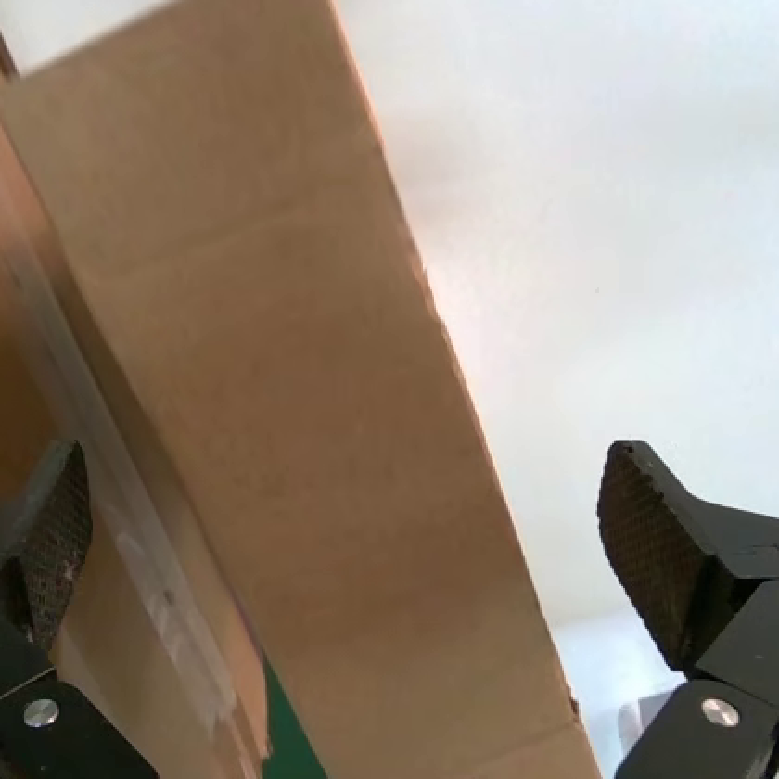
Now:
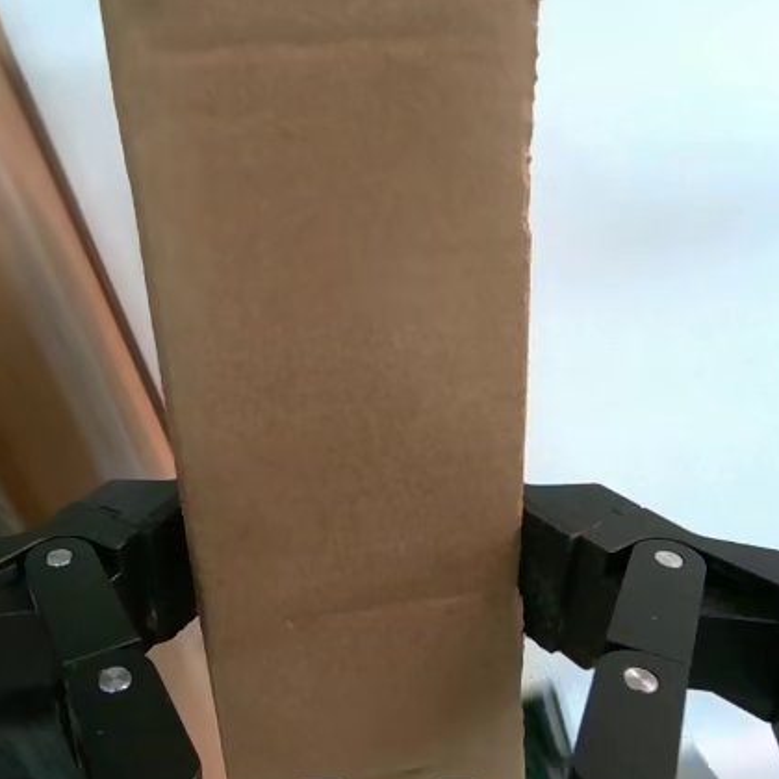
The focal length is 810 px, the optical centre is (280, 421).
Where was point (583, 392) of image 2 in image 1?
[586, 307]
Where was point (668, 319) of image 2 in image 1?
[684, 226]
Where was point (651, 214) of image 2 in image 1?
[671, 102]
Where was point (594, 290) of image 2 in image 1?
[603, 191]
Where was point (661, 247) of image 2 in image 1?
[680, 142]
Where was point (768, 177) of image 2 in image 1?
out of view
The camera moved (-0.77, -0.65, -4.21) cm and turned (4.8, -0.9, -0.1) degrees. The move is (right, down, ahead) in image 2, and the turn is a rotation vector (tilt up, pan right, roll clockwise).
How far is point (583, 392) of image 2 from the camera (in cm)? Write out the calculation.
Match in image 1: (586, 307)
Lens distortion: small
Corrected for the turn = (586, 307) rotated by (-4.8, 0.9, 0.1) degrees = (598, 376)
Parallax in y = 376 - 392 = -16 px
Pixels from centre = 376 - 421 = -45 px
Depth = (focal length * move down - pixels from centre * move ahead) / parallax = (810 * (-0.65) - (-45) * (-4.21)) / (-16) = (-526.5 - 189.45) / (-16) = -715.95 / (-16) = 44.7 cm
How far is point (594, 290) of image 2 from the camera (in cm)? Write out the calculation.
Match in image 1: (603, 191)
Lens distortion: small
Corrected for the turn = (603, 191) rotated by (-4.8, 0.9, 0.1) degrees = (612, 262)
Parallax in y = 262 - 290 = -28 px
Pixels from centre = 262 - 421 = -159 px
Depth = (focal length * move down - pixels from centre * move ahead) / parallax = (810 * (-0.65) - (-159) * (-4.21)) / (-28) = (-526.5 - 669.39) / (-28) = -1195.89 / (-28) = 42.7 cm
